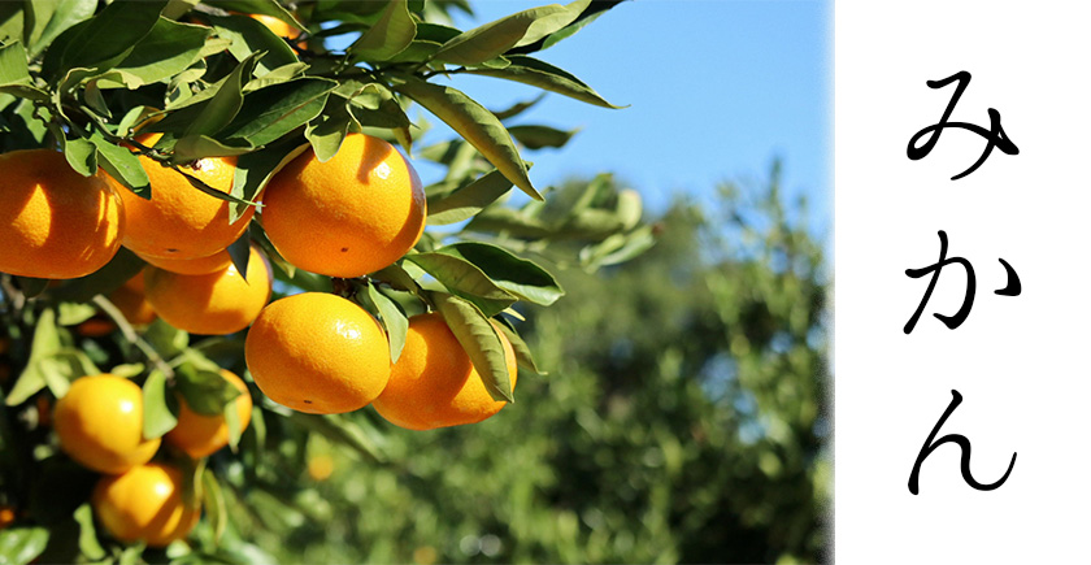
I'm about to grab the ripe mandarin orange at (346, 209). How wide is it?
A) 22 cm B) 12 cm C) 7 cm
C
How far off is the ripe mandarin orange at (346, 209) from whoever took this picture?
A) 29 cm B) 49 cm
B
